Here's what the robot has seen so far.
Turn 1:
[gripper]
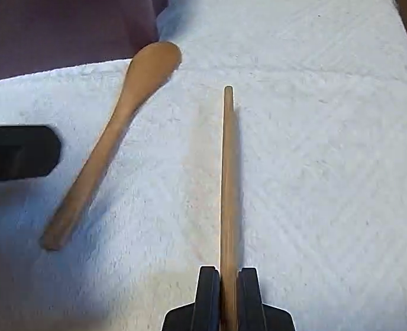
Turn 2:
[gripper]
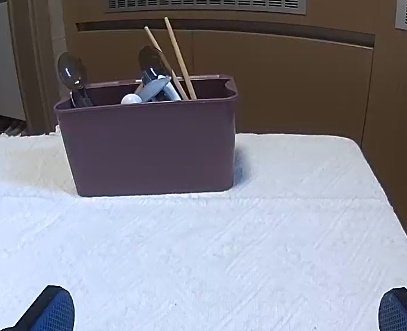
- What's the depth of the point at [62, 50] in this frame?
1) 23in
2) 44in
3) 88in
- 2)
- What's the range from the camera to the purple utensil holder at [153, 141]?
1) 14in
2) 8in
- 1)
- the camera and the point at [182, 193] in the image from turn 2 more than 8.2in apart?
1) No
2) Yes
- 2)
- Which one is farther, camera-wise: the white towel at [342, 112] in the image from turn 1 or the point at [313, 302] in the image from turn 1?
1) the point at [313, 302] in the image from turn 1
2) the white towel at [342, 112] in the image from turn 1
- 2)
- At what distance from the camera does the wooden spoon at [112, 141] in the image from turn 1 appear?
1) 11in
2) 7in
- 2)
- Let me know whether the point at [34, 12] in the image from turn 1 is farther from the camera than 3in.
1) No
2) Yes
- 2)
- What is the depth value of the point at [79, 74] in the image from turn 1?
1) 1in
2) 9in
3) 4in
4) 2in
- 2)
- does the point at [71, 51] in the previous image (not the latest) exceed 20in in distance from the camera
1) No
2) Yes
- 1)
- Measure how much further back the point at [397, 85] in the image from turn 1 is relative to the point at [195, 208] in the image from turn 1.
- 1in
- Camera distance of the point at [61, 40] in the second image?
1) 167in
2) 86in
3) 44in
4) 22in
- 3)
